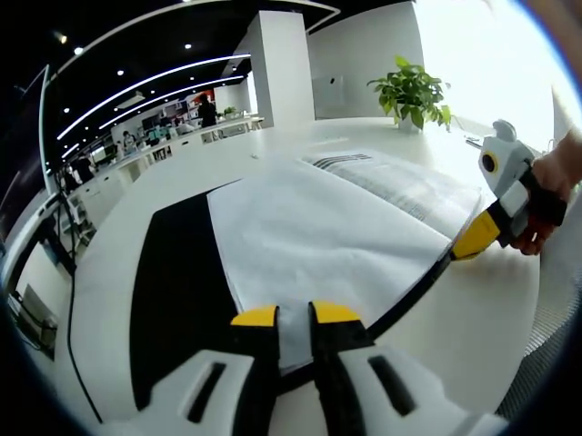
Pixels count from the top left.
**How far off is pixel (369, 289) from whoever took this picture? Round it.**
5 inches.

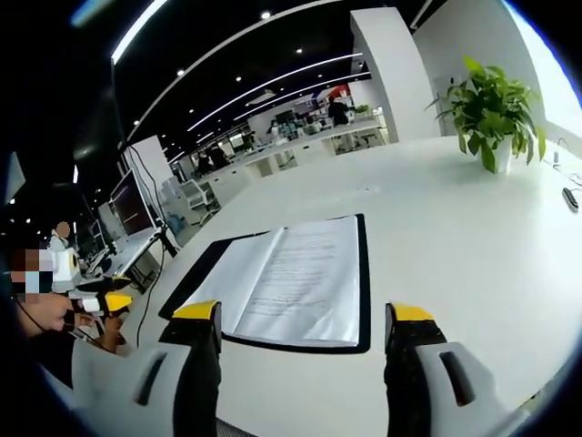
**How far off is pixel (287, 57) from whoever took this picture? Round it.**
130 inches.

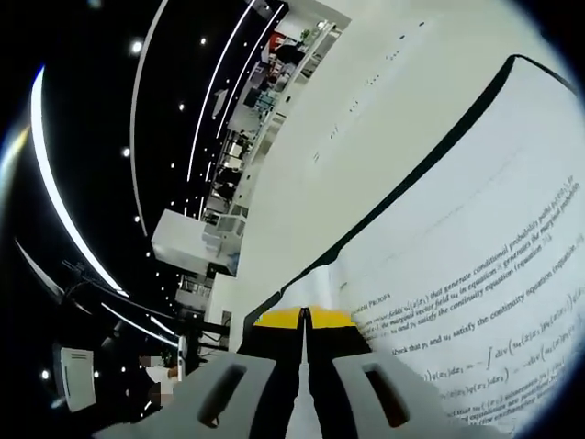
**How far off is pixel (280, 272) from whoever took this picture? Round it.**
9 inches.

